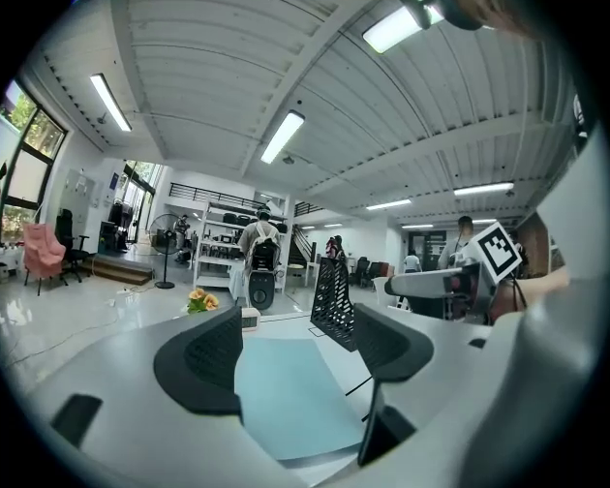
What's the camera depth reading for the file holder located at [332, 295]? [mm]
562

Distance, the file holder located at [332, 295] to the point at [275, 365]? [mm]
335

Which has the lower depth value, the point at [325, 229] or the point at [275, 365]?
point at [275, 365]

how much further is the point at [423, 230] than the point at [198, 293] from the cam
[mm]
4678

Estimate the camera's range to the point at [265, 341]. [mm]
381

Depth to the point at [334, 326], please. [mm]
515

